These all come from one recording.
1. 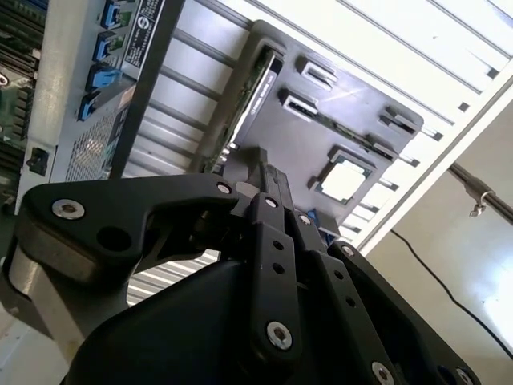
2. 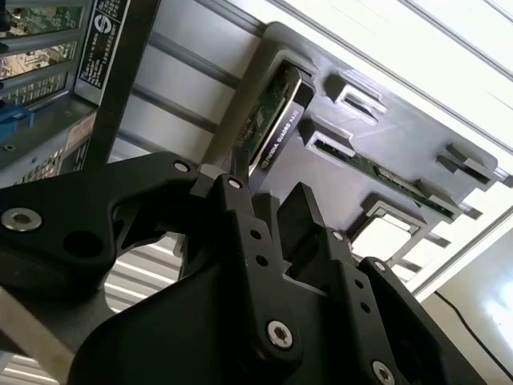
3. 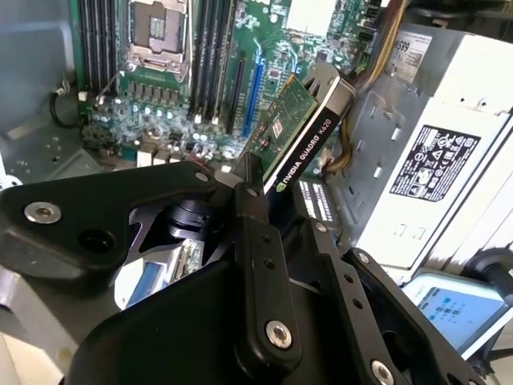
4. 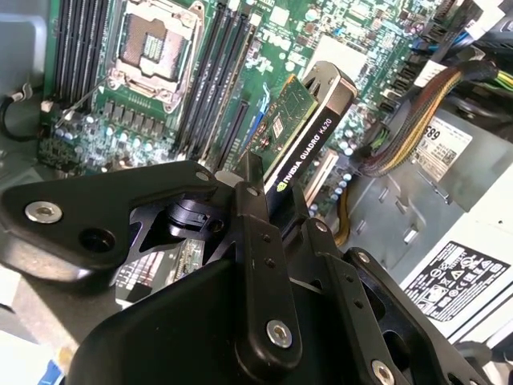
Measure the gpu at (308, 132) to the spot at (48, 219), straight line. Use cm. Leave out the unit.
9.4
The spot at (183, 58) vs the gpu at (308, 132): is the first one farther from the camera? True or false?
True
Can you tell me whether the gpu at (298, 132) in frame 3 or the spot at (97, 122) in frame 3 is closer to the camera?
gpu at (298, 132) in frame 3
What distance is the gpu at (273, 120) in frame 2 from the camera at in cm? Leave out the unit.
16.9
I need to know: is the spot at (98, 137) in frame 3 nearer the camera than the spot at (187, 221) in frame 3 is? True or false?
False
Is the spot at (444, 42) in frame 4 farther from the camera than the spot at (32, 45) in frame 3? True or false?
False
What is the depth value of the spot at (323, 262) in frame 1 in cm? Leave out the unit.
9.5
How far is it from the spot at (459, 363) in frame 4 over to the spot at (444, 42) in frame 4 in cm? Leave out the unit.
23.5
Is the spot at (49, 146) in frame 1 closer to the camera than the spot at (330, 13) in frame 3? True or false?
True
